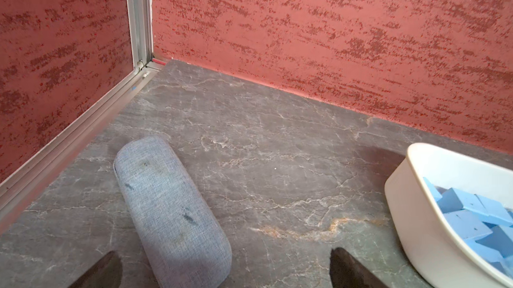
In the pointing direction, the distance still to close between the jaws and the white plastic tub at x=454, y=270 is 0.053 meters.
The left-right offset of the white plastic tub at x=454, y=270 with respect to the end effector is 0.199 meters to the right.
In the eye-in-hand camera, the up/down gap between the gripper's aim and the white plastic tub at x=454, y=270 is 0.089 meters down.
